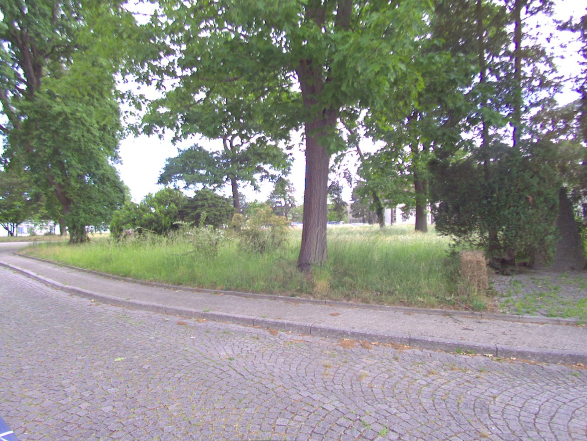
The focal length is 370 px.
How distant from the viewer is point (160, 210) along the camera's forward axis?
20403mm

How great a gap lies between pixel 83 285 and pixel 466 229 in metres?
10.5

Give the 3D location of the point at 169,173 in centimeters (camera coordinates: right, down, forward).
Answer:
(-929, -343, 2667)

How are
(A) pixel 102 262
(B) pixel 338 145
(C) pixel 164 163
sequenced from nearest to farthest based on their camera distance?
(B) pixel 338 145 < (A) pixel 102 262 < (C) pixel 164 163

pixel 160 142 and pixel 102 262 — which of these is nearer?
pixel 160 142

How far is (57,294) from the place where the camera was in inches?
338

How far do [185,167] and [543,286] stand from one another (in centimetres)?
2206

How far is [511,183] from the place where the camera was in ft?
31.0

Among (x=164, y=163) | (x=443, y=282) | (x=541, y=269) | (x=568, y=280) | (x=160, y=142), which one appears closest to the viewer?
(x=160, y=142)

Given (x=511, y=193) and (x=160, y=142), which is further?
(x=511, y=193)

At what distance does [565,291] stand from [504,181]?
2.97 metres

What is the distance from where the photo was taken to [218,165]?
96.0 feet

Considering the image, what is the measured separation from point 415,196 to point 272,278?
30.9 meters

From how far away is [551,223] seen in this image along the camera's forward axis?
370 inches

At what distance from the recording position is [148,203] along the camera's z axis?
67.3ft

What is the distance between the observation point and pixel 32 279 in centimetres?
1123

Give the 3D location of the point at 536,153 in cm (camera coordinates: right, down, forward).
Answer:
(601, -161, 959)

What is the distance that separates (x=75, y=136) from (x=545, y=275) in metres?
22.5

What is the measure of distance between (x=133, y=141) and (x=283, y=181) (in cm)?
2685

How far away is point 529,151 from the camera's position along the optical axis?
389 inches

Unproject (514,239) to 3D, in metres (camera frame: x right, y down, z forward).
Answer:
(5.32, 0.45, 9.30)

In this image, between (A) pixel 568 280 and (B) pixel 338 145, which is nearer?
(B) pixel 338 145

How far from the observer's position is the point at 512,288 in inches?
315
